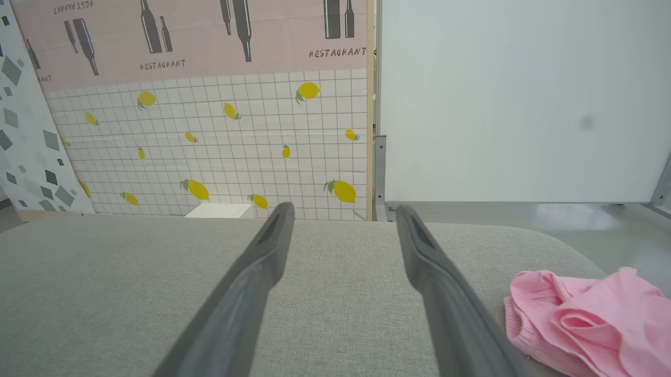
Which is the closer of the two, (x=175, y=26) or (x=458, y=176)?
(x=175, y=26)

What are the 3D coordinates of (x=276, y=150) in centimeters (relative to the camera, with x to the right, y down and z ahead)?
(-21.1, -12.8, 92.1)

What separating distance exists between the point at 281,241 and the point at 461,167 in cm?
104.3

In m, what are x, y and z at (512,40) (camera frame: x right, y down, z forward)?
(0.566, -0.471, 0.816)

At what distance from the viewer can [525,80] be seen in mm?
858

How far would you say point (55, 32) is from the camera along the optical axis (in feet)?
2.77

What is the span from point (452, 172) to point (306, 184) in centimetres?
56.6

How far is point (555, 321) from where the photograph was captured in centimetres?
19.8

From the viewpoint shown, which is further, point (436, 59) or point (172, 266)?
point (436, 59)

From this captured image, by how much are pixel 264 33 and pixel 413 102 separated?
0.54m

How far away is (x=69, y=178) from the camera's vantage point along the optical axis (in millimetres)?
1103

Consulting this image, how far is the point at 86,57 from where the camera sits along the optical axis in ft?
2.86

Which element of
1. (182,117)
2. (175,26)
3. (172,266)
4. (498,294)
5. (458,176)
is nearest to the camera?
(498,294)

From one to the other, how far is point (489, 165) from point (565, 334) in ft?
2.99

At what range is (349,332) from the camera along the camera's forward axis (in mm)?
246

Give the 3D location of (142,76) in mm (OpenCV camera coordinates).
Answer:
(-669, -381, 875)

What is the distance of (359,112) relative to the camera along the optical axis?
0.83m

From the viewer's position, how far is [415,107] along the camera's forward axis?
0.94m

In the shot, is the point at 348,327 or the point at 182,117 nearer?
the point at 348,327

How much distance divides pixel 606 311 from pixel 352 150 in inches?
28.89

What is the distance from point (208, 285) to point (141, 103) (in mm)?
918

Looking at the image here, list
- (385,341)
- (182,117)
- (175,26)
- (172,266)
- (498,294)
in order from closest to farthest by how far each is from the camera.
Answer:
1. (385,341)
2. (498,294)
3. (172,266)
4. (175,26)
5. (182,117)

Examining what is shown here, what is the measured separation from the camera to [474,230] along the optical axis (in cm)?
42.0
